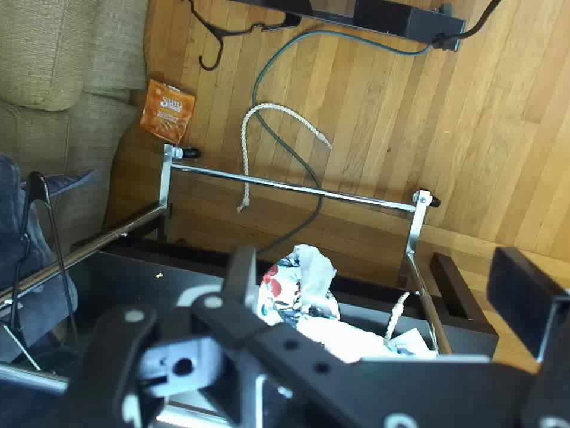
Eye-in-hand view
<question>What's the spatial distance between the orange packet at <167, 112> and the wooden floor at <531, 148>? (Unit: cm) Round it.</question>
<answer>103 centimeters</answer>
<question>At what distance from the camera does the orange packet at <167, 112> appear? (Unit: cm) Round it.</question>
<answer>129 centimeters</answer>
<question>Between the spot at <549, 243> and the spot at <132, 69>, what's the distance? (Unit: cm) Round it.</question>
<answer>127 centimeters</answer>
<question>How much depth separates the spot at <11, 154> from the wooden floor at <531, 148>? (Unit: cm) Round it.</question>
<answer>28 centimeters</answer>
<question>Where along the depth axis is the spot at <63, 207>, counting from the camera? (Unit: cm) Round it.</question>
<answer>108 centimeters</answer>
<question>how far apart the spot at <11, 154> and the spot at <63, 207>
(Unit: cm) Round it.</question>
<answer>21 centimeters</answer>
